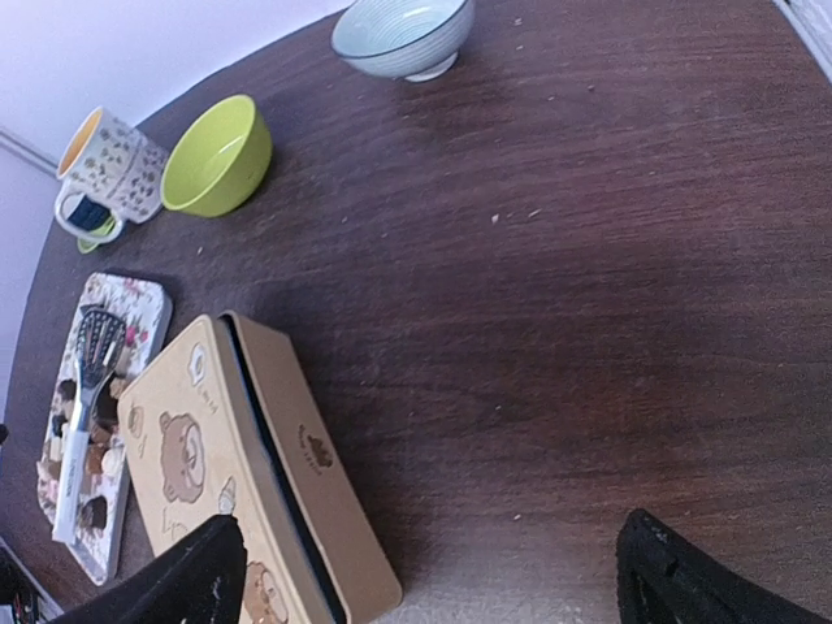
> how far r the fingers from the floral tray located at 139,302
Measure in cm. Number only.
40.6
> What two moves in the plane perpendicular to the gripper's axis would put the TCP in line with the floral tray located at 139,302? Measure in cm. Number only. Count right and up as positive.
[-28.4, -5.8]
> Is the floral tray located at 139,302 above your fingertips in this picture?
Yes.
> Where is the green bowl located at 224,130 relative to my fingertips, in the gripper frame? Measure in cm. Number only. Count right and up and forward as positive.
[-18.4, 9.5, 32.6]
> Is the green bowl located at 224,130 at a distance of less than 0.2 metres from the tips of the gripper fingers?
No.
